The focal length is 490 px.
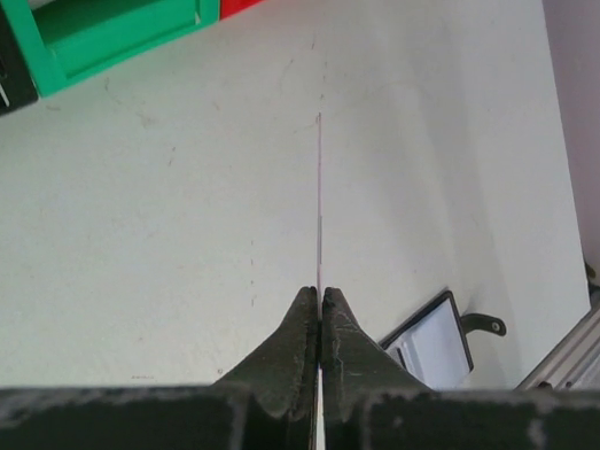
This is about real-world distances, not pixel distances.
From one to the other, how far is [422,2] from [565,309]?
44.8 centimetres

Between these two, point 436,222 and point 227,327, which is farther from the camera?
point 436,222

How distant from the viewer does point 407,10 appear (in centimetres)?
45.9

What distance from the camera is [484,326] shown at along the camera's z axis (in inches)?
20.46

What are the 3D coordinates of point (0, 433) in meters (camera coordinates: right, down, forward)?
(-0.019, 0.014, 0.032)

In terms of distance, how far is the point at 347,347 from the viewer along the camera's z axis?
0.311 feet

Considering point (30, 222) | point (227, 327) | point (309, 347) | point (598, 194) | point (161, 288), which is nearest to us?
point (309, 347)

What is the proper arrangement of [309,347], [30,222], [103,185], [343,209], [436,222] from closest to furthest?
[309,347]
[30,222]
[103,185]
[343,209]
[436,222]

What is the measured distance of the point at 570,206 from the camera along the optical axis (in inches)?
25.22

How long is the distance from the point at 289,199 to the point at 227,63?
112mm

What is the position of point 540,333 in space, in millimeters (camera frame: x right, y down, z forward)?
(314, 141, 620)

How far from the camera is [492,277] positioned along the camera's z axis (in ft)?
1.82

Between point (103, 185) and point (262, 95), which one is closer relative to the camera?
point (103, 185)

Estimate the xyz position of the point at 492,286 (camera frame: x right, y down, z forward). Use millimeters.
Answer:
(223, 71, 556)

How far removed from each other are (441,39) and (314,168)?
0.659 feet

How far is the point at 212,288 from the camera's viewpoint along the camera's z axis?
369 mm

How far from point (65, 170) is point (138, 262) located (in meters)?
0.07

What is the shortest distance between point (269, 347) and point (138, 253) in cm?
26.1

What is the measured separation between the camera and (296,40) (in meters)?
0.40

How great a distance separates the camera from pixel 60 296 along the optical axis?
1.027 ft

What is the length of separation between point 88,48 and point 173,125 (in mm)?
80

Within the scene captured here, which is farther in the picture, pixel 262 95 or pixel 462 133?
pixel 462 133

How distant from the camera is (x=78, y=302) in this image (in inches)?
12.57
